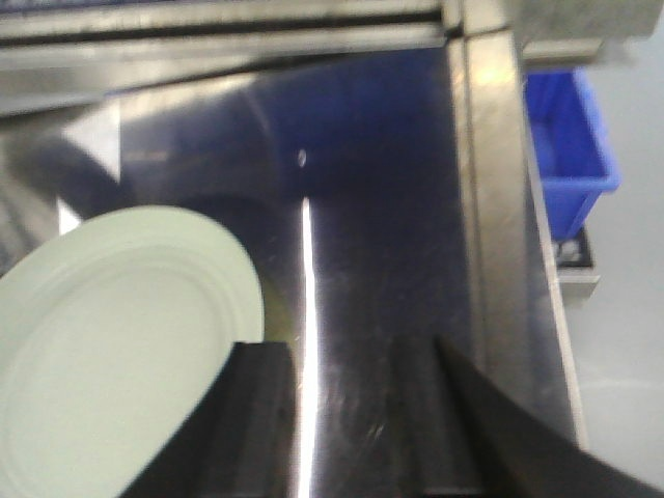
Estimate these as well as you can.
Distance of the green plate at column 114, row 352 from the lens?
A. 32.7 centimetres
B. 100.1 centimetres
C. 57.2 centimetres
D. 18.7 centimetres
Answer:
A
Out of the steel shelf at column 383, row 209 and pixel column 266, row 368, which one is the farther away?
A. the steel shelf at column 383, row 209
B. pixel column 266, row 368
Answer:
A
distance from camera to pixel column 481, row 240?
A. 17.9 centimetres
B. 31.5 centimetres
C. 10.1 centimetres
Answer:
B
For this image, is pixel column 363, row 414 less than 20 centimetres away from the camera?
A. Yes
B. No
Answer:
B
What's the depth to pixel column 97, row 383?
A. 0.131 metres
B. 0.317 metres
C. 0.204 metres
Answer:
B
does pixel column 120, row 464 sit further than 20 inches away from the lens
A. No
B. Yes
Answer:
A
